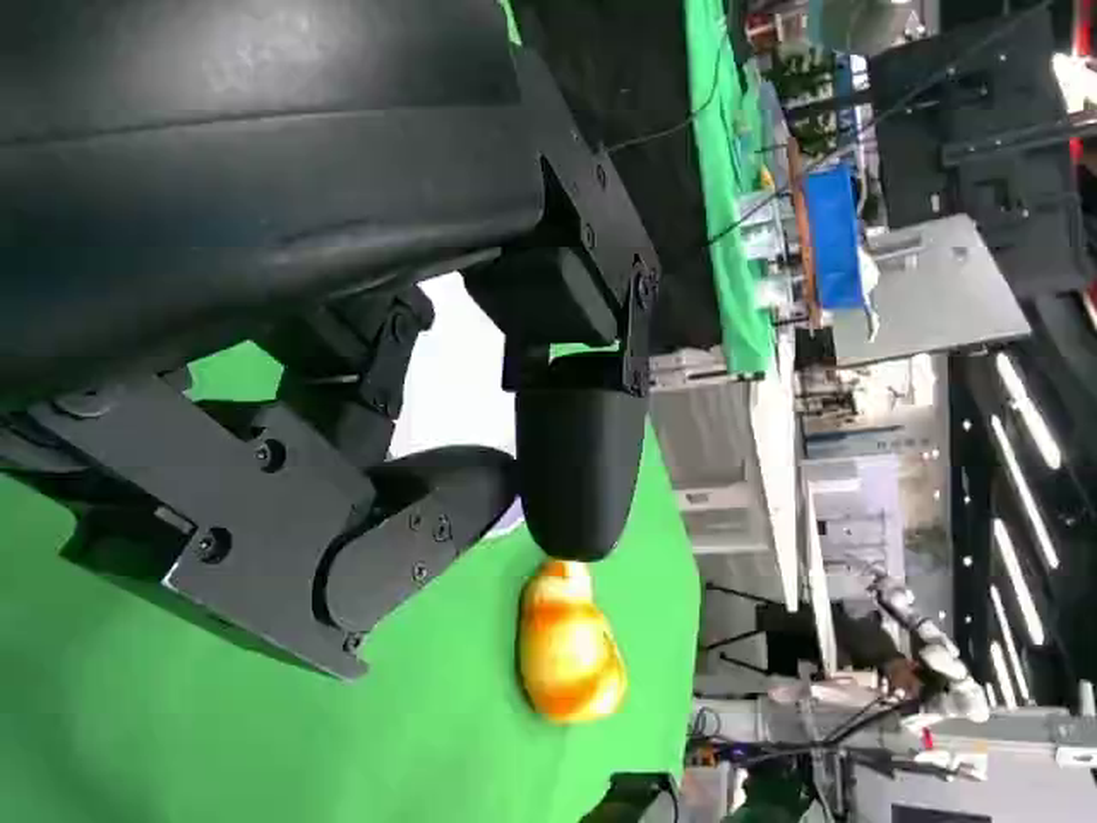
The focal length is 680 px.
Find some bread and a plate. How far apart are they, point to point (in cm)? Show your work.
Bread: pixel (571, 643), depth ≈ 38.5 cm
Plate: pixel (449, 369), depth ≈ 35.8 cm
Offset in the image plane ≈ 16.8 cm
Depth offset = 38.5 - 35.8 = 2.7 cm
Straight-line distance = √(offset in the image plane² + depth offset²) = √(16.8² + 2.7²) = 17.0 cm
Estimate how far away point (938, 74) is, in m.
2.17
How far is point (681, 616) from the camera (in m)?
0.75
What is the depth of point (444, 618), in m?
0.33
